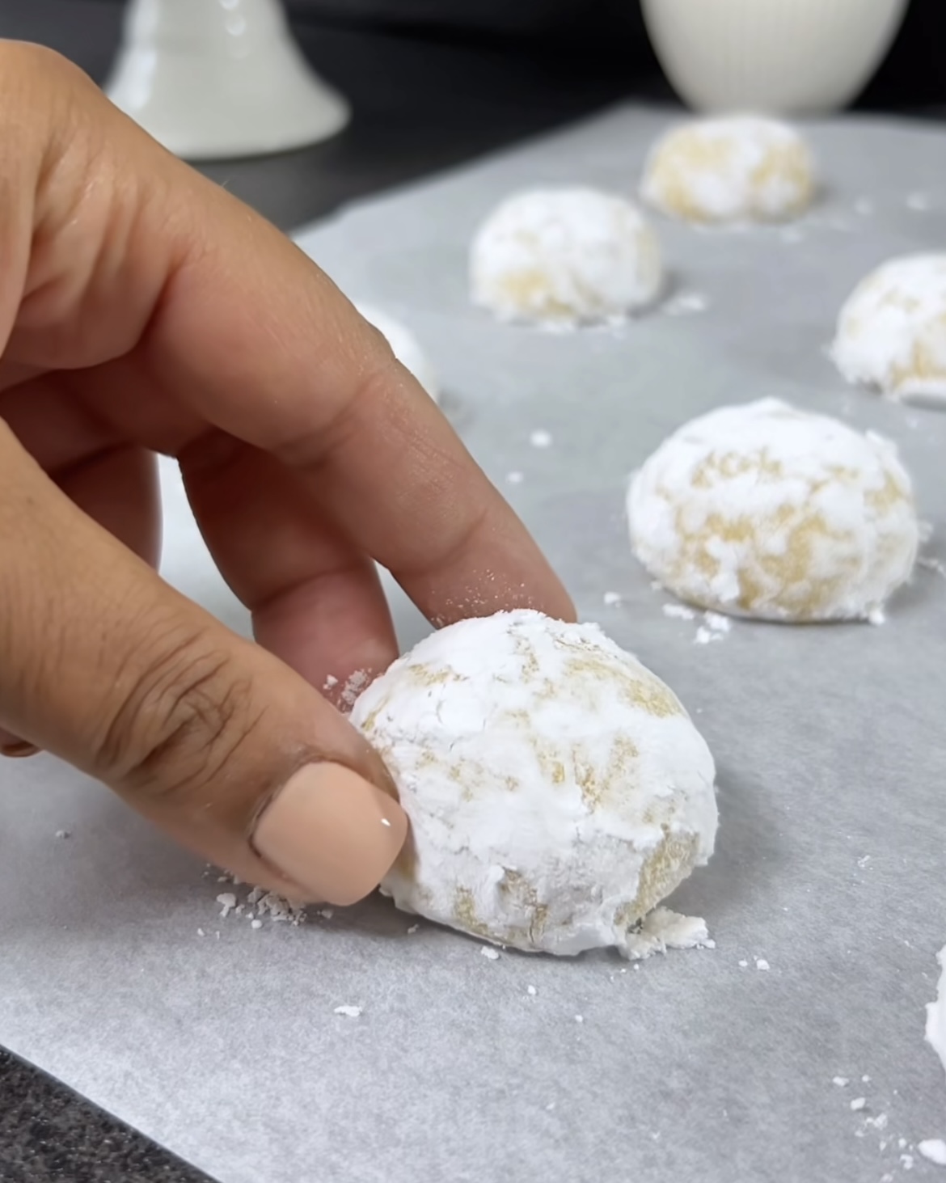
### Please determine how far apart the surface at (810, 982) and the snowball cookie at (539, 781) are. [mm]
36 mm

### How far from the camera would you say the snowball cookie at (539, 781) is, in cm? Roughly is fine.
23 cm

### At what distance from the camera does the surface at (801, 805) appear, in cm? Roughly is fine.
26 cm

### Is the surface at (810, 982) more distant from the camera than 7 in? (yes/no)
yes

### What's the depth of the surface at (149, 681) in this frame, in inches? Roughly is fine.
8 in

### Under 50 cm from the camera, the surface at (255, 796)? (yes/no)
yes

